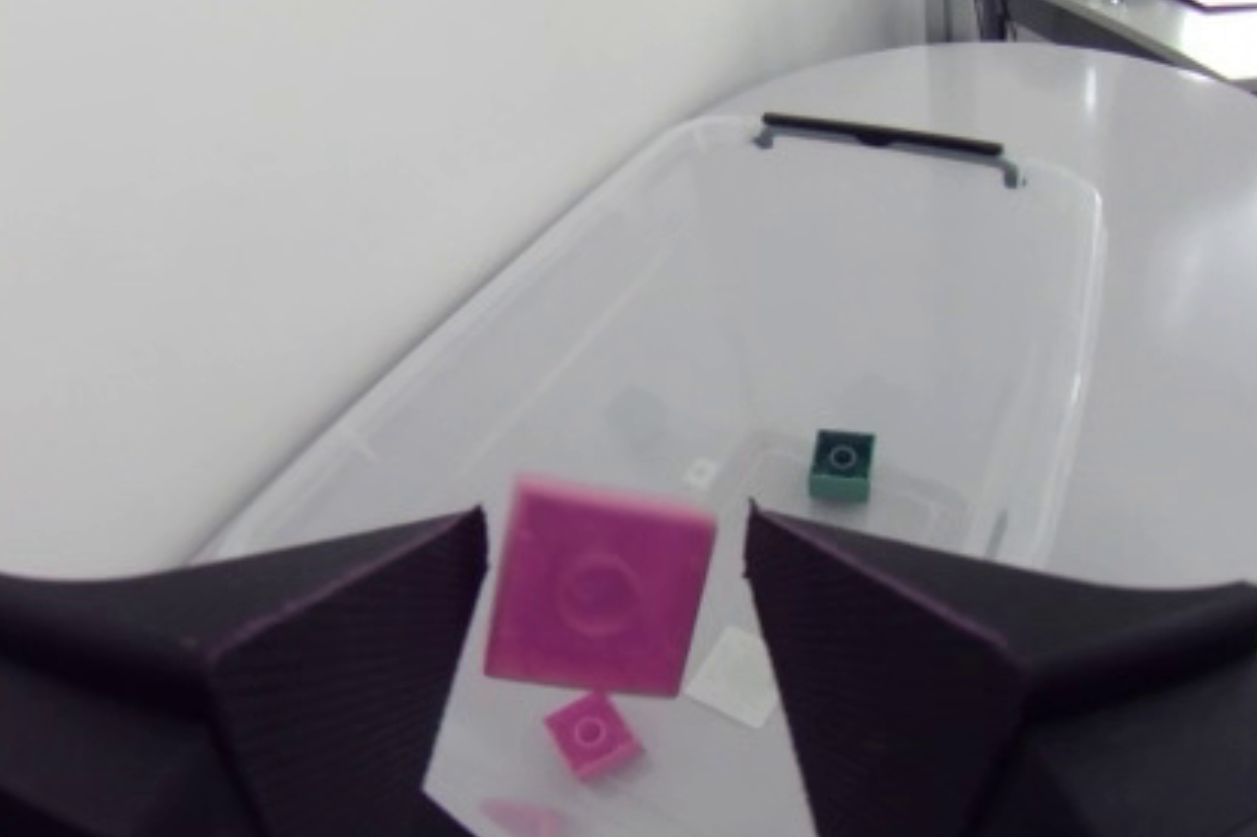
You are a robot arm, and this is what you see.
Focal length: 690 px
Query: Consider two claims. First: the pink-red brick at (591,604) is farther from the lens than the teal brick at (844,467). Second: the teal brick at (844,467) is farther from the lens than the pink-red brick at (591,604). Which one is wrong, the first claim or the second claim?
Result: the first claim
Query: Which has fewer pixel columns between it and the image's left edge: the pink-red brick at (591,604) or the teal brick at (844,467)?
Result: the pink-red brick
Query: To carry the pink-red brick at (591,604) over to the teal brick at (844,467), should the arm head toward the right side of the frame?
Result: yes
